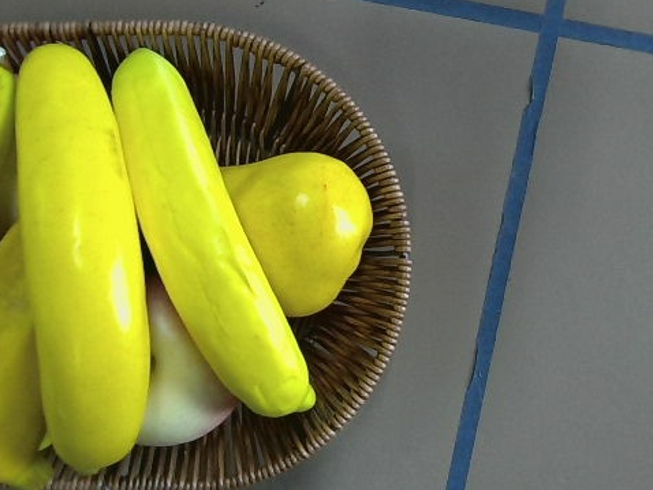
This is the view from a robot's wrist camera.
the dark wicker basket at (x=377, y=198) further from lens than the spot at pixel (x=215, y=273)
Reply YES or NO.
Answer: YES.
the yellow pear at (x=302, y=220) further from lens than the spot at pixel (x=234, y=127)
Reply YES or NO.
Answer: NO.
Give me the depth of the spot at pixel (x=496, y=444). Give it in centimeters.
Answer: 34.3 cm.
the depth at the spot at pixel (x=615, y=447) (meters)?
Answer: 0.338 m.
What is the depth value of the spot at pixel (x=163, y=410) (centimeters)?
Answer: 27.8 cm.
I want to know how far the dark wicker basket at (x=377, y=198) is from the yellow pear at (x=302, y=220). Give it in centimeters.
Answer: 5.2 cm.
